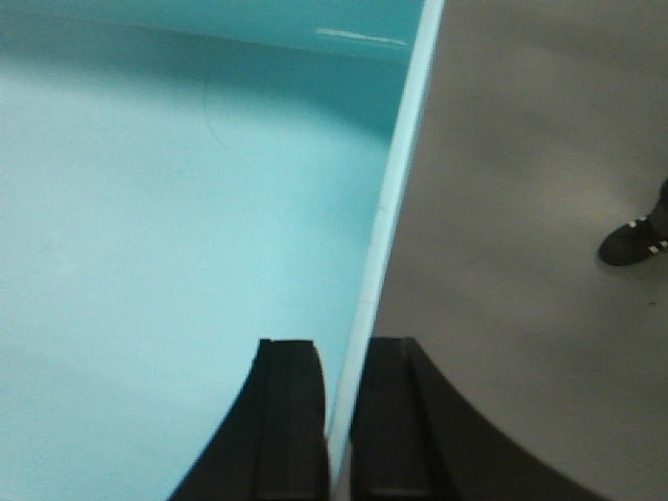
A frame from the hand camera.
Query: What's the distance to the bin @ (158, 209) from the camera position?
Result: 8.2 in
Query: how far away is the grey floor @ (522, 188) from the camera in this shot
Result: 47.6 in
